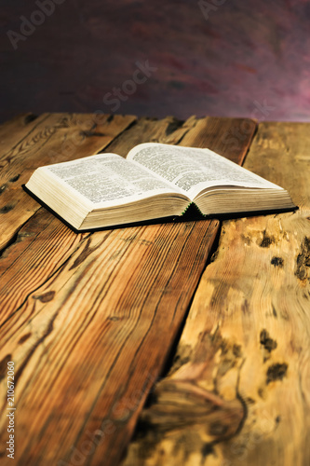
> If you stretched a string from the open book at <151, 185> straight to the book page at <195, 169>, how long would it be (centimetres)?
~7.3 centimetres
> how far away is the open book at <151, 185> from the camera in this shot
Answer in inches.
The open book at <151, 185> sits about 28.7 inches away.
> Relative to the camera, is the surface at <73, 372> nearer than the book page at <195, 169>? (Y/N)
Y
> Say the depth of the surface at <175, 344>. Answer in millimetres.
Roughly 556 millimetres from the viewpoint.
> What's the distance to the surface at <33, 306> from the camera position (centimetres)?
I'd estimate 58.8 centimetres.
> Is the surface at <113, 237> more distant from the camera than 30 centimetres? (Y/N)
Y
